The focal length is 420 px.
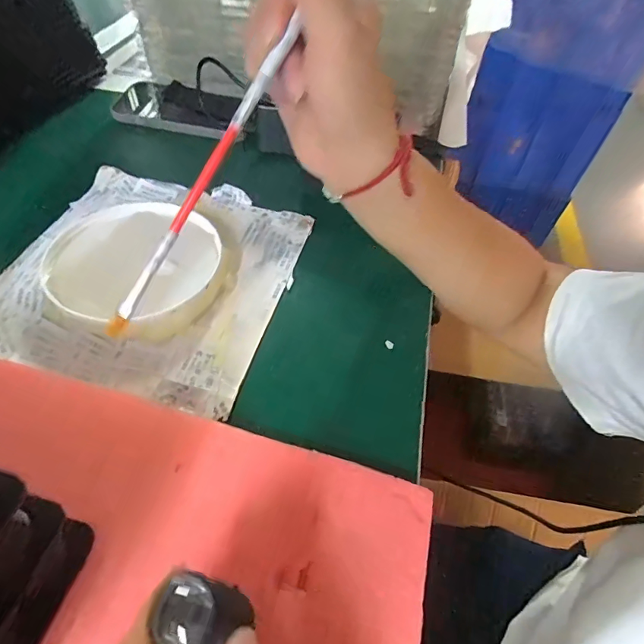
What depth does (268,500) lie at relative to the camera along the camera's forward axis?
0.695 ft

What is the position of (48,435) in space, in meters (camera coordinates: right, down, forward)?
(-0.144, 0.060, 0.224)

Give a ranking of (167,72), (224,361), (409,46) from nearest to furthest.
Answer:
1. (224,361)
2. (409,46)
3. (167,72)

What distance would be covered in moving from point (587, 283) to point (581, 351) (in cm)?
5.4

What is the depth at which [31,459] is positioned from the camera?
216 millimetres

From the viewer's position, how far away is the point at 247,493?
21.4cm

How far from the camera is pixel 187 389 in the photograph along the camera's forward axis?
0.817ft

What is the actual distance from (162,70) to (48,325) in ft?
1.13

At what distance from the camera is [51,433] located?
0.22 meters

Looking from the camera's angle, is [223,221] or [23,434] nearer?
[23,434]

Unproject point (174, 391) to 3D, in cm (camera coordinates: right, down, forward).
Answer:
(-8.6, 4.1, 24.8)

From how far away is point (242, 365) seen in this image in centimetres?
27.6

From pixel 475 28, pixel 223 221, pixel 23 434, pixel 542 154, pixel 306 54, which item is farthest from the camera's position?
pixel 542 154

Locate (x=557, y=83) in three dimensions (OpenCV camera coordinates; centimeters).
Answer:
(65.4, -66.0, 117.7)

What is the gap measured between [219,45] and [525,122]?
3.583 ft

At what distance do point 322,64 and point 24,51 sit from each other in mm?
404

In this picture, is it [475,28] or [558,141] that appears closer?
[475,28]

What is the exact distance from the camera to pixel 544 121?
1.22 meters

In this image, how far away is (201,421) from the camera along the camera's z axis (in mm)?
237

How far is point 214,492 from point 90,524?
0.06 metres

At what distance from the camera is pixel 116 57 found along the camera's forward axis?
0.51 meters

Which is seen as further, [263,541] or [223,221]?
[223,221]

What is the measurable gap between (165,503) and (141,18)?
0.47 meters
